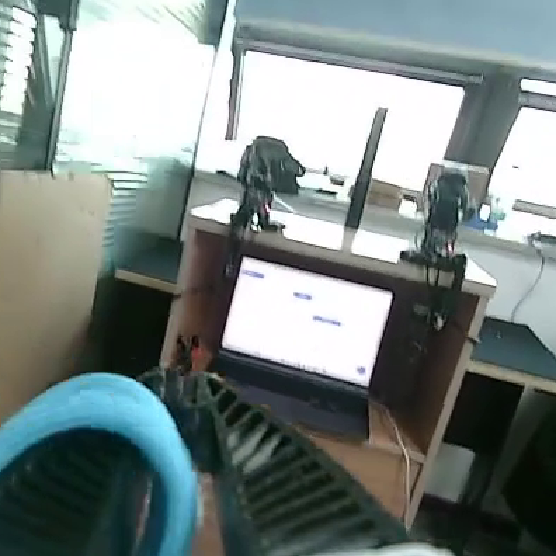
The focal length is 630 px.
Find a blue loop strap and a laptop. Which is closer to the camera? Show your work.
Blue loop strap: pixel (108, 403), depth ≈ 11.0 cm
Laptop: pixel (305, 330), depth ≈ 132.5 cm
Comparison: 11.0 < 132.5
Closer to the camera: blue loop strap
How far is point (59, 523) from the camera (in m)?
0.090
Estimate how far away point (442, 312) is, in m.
1.101
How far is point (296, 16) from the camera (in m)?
1.972
